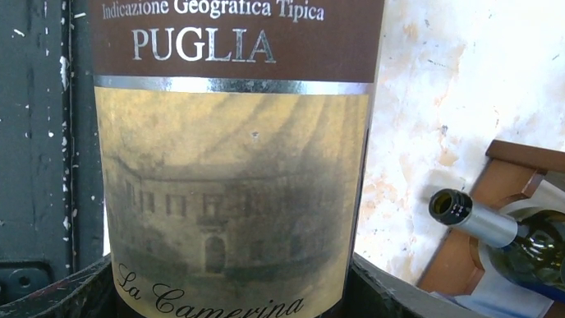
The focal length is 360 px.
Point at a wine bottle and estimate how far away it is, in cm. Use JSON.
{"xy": [234, 80], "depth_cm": 6.3}
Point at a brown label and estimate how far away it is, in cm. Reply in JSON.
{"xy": [302, 40], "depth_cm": 6.3}
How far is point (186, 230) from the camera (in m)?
0.073
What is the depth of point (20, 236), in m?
0.226
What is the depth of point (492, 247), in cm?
30.4
